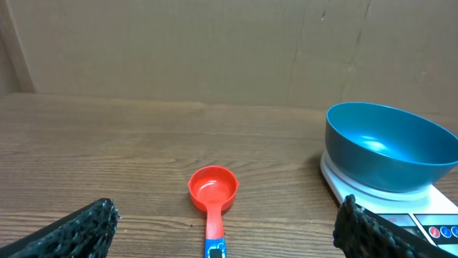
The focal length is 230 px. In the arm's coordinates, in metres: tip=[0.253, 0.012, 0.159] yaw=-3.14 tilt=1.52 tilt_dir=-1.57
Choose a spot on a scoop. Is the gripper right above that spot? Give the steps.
Scoop: pixel (213, 183)
Going straight down, the gripper lands: below the image
Error right in the image ≈ -0.012 m
Error up in the image ≈ 0.184 m
Image right, in the arm's axes = (cos(yaw), sin(yaw)) = (cos(-3.14), sin(-3.14)) = (-1.000, -0.002)
Image up, in the arm's axes = (-sin(yaw), cos(yaw)) = (0.002, -1.000)
Move = error right × image right + error up × image up = -0.012 × (-1.000, -0.002) + 0.184 × (0.002, -1.000) = (0.012, -0.184) m
Target = tip + move = (0.253, 0.012) + (0.012, -0.184) = (0.265, -0.172) m
Distance to move = √(0.012² + (-0.184)²) = 0.184 m
Lined up (within 0.02 m)? 0.184 ≥ 0.02, so no
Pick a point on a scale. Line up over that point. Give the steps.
Scale: pixel (418, 210)
Going straight down, the gripper lands: below the image
Error right in the image ≈ 0.257 m
Error up in the image ≈ 0.145 m
Image right, in the arm's axes = (cos(yaw), sin(yaw)) = (cos(-3.14), sin(-3.14)) = (-1.000, -0.002)
Image up, in the arm's axes = (-sin(yaw), cos(yaw)) = (0.002, -1.000)
Move = error right × image right + error up × image up = 0.257 × (-1.000, -0.002) + 0.145 × (0.002, -1.000) = (-0.257, -0.146) m
Target = tip + move = (0.253, 0.012) + (-0.257, -0.146) = (-0.004, -0.134) m
Distance to move = √((-0.257)² + (-0.146)²) = 0.296 m
Lined up to begin with (within 0.02 m)? 0.296 ≥ 0.02, so no
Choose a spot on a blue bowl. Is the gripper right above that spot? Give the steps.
Blue bowl: pixel (393, 150)
Going straight down, the gripper lands: below the image
Error right in the image ≈ 0.278 m
Error up in the image ≈ 0.249 m
Image right, in the arm's axes = (cos(yaw), sin(yaw)) = (cos(-3.14), sin(-3.14)) = (-1.000, -0.002)
Image up, in the arm's axes = (-sin(yaw), cos(yaw)) = (0.002, -1.000)
Move = error right × image right + error up × image up = 0.278 × (-1.000, -0.002) + 0.249 × (0.002, -1.000) = (-0.278, -0.250) m
Target = tip + move = (0.253, 0.012) + (-0.278, -0.250) = (-0.025, -0.238) m
Distance to move = √((-0.278)² + (-0.250)²) = 0.374 m
Lined up (within 0.02 m)? 0.374 ≥ 0.02, so no
